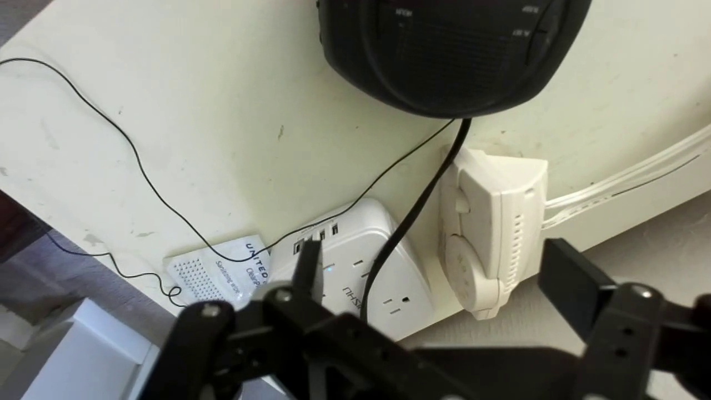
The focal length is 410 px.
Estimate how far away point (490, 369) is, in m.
0.089
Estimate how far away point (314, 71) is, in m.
0.245
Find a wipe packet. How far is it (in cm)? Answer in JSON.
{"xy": [214, 272], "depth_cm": 31.8}
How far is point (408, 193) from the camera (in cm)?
29.9
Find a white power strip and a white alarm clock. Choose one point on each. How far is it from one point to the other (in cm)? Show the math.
White power strip: pixel (344, 256), depth ≈ 27.6 cm
White alarm clock: pixel (491, 222), depth ≈ 23.9 cm
Offset in the image plane ≈ 9.1 cm
Depth offset = 27.6 − 23.9 = 3.7 cm
Straight-line distance = √(offset in the image plane² + depth offset²) = √(9.1² + 3.7²) = 9.8 cm
